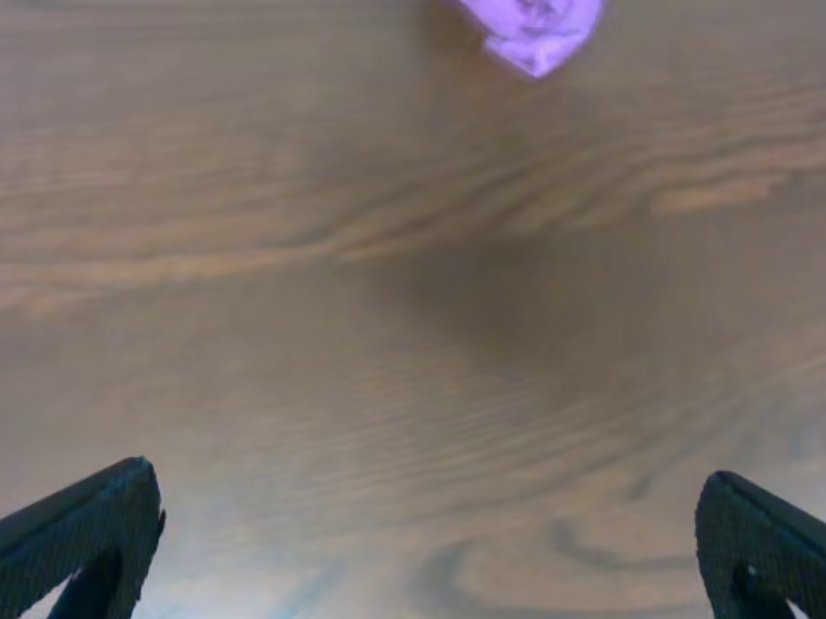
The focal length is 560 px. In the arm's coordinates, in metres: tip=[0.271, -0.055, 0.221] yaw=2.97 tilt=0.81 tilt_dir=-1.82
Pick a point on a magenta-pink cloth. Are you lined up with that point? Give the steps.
Magenta-pink cloth: pixel (539, 28)
Spot straight below the gripper: (393, 525)
Offset right in the image ≈ 0.097 m
Offset up in the image ≈ 0.336 m
Image right, in the arm's axes = (cos(yaw), sin(yaw)) = (cos(2.97), sin(2.97)) = (-0.985, 0.171)
Image up, in the arm's axes = (-sin(yaw), cos(yaw)) = (-0.171, -0.985)
Move = offset right × image right + offset up × image up = 0.097 × (-0.985, 0.171) + 0.336 × (-0.171, -0.985) = (-0.153, -0.314) m
Target = tip + move = (0.271, -0.055) + (-0.153, -0.314) = (0.118, -0.369) m
Length of the move = √((-0.153)² + (-0.314)²) = 0.349 m
Lined up (within 0.02 m)? 0.349 ≥ 0.02, so no
